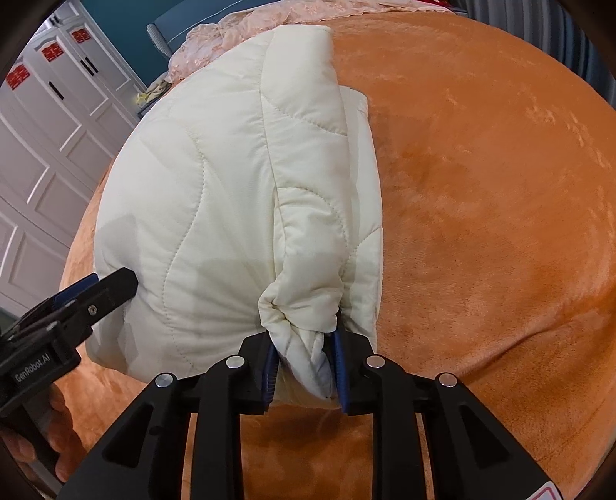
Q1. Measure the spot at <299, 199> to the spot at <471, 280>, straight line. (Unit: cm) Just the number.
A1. 11.4

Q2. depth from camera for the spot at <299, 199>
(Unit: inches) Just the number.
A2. 3.9

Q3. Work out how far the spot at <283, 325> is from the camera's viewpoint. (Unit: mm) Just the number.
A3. 92

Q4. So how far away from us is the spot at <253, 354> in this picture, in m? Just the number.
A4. 0.082

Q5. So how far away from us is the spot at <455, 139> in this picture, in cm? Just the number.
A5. 17.3

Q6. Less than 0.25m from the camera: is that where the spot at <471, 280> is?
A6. yep

